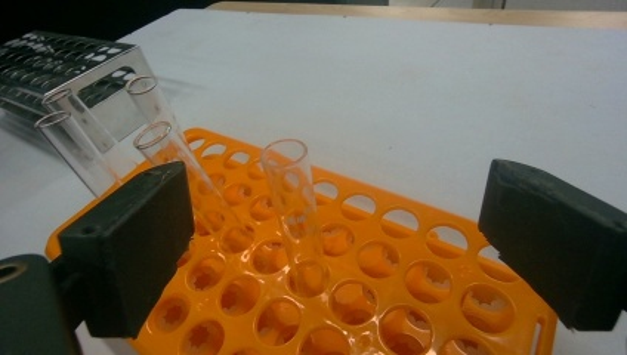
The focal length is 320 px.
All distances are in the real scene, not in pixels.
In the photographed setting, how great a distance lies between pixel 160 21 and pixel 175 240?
0.691 metres

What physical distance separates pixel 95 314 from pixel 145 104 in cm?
12.2

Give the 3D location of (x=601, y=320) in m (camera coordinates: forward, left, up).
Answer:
(0.066, -0.059, -0.029)

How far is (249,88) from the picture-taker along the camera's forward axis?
377 mm

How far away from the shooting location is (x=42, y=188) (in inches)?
12.00

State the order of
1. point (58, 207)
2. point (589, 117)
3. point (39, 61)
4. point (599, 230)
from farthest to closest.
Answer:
point (39, 61) → point (58, 207) → point (589, 117) → point (599, 230)

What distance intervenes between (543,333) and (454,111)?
8.13 inches

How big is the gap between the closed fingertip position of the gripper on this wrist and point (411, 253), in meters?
0.056

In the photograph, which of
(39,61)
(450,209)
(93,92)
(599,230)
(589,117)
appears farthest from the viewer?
(39,61)

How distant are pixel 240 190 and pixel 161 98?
0.065 meters

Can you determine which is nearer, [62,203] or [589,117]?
[589,117]

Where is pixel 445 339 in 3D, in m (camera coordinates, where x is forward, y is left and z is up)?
(0.120, -0.050, -0.060)

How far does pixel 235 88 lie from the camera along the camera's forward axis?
0.382m

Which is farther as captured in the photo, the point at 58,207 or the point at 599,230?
the point at 58,207

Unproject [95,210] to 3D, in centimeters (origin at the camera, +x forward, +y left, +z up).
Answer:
(6.6, 4.5, -0.7)

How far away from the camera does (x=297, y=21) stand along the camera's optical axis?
0.501m

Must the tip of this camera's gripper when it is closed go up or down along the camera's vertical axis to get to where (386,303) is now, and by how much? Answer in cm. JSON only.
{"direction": "down", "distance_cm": 4.4}

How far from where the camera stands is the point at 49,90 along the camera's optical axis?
282 millimetres

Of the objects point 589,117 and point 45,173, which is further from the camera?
point 45,173

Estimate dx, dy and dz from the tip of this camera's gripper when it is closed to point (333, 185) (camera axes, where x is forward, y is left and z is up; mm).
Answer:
(68, -3, 4)

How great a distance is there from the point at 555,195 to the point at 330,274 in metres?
0.097

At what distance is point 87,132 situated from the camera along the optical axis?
0.173 meters

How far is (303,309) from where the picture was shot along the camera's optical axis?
0.134 m

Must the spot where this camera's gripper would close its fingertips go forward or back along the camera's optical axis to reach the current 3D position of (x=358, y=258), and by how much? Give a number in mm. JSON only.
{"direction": "forward", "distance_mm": 36}

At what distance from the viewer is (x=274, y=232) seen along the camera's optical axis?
163 millimetres

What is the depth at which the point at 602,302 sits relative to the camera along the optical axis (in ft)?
0.209

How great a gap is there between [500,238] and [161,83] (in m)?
0.446
